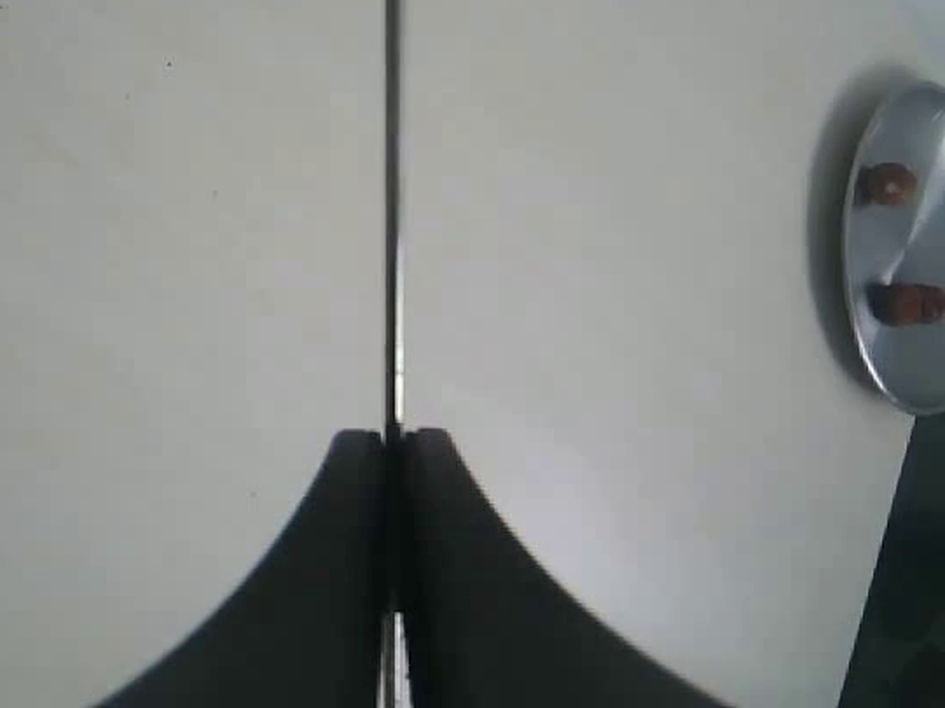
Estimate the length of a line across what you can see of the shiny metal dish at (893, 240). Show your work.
Physical size ≈ 17.3 cm
Edges: (893, 95), (893, 401)
Size in pixels = 401 - 95 = 306 px
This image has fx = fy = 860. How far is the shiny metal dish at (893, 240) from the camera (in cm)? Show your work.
Distance from the camera = focal length × physical size / size in pixels = 860 × 17.3 / 306 = 48.6 cm
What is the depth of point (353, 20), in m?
0.307
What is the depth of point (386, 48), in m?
0.315
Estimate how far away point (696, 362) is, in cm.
42.0
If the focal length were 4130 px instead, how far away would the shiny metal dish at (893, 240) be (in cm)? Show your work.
Distance from the camera = focal length × physical size / size in pixels = 4130 × 17.3 / 306 = 233.5 cm
